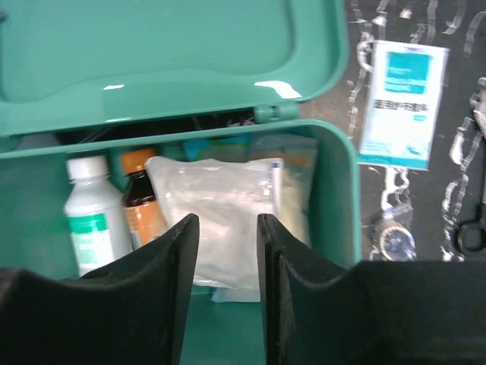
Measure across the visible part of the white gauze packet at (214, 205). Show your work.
Real size: about 9.1 cm
Endpoints: (213, 286), (215, 160)
Apparent size = sqrt((215 - 213)^2 + (286 - 160)^2) = 126 px
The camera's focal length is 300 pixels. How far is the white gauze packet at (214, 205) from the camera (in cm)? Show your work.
Distance = focal length * real size / apparent size = 300 * 9.1 / 126 = 21.7 cm
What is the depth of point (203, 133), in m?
0.139
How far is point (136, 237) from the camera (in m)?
0.235
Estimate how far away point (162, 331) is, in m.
0.079
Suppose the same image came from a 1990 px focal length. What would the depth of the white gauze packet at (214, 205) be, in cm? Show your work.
Distance = focal length * real size / apparent size = 1990 * 9.1 / 126 = 143.7 cm
